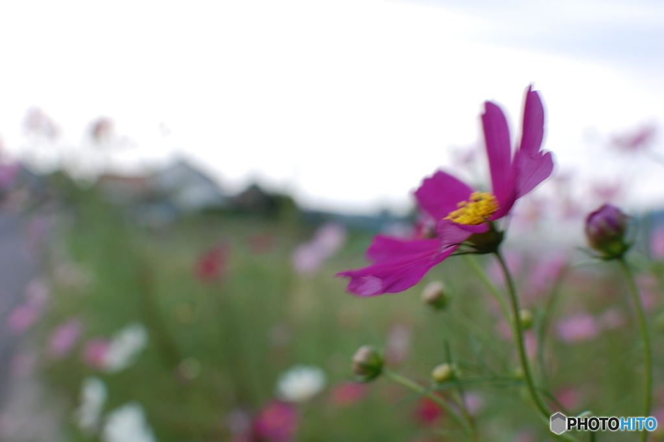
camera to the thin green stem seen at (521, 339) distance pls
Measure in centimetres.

It's roughly 19 cm from the lens.

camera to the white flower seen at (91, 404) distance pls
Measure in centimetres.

It's roughly 67 cm from the lens.

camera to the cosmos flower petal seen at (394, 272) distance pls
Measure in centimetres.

It's roughly 20 cm from the lens.

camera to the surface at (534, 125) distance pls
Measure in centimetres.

It's roughly 20 cm from the lens.

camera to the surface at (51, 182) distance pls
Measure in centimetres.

It's roughly 75 cm from the lens.

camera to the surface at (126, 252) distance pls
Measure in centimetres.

It's roughly 76 cm from the lens.

